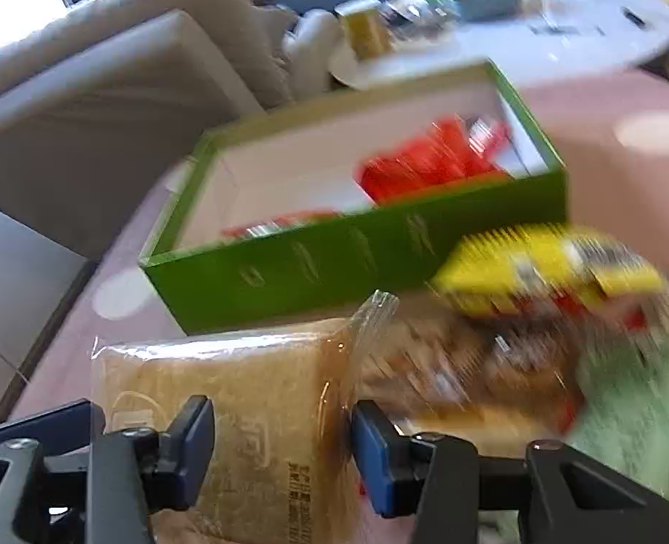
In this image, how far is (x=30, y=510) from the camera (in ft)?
0.209

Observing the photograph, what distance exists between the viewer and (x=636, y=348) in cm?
20.0

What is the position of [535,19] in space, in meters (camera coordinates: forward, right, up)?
(0.959, 0.417, 0.507)

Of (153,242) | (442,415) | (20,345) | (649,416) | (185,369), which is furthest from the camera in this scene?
(20,345)

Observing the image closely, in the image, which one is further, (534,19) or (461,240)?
(534,19)

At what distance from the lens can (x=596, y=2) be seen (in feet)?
3.162

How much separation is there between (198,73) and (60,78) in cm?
19.8

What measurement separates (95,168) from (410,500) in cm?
80.4

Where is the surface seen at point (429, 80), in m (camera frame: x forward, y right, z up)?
(0.444, 0.085, 0.165)

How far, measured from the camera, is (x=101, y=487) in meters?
0.070

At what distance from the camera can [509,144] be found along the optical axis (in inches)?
17.18

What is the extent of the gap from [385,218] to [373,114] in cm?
19.8

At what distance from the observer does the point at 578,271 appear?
0.194 metres

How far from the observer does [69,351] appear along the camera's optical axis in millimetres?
407

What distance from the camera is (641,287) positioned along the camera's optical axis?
0.598 ft

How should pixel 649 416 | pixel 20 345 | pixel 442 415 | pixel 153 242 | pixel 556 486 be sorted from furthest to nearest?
pixel 20 345, pixel 153 242, pixel 442 415, pixel 649 416, pixel 556 486

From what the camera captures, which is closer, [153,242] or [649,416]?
[649,416]

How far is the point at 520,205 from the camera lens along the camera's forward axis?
11.45 inches

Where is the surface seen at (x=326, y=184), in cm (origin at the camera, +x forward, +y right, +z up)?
(47.6, -0.6, 7.8)

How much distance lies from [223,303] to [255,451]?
23.2 cm

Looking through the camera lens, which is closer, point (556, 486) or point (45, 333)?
point (556, 486)

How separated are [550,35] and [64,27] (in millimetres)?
820

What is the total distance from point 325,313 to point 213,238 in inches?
5.76
